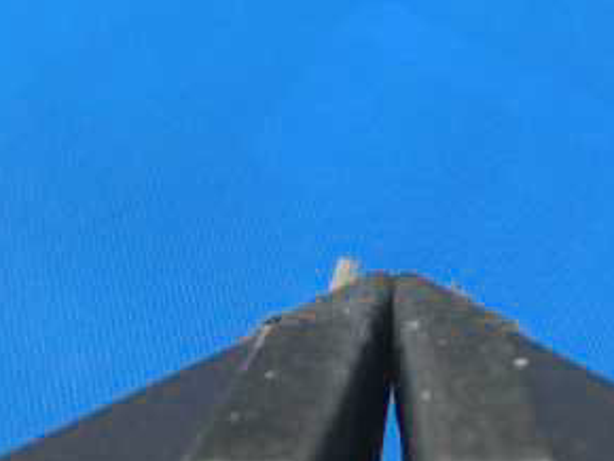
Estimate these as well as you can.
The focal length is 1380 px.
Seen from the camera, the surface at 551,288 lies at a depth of 30.0cm.
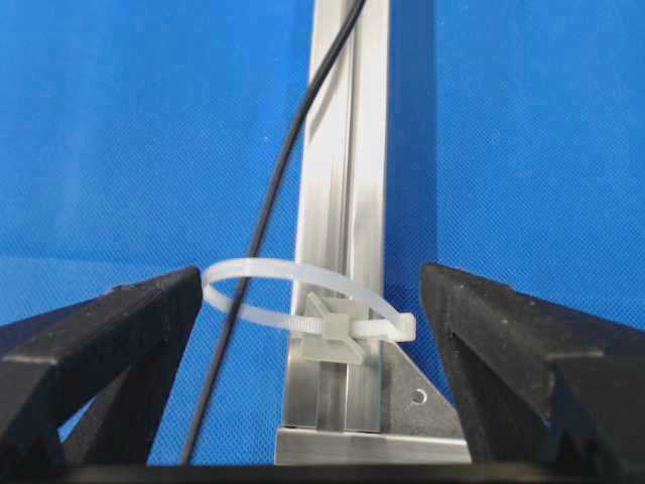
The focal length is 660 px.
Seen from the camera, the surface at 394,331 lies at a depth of 19.2cm.
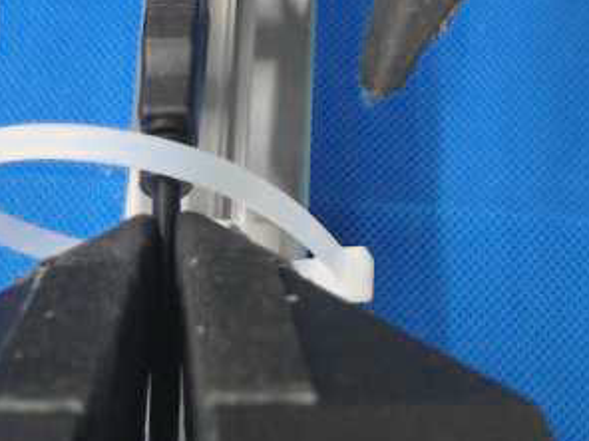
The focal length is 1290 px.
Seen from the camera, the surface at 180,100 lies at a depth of 16.6cm.
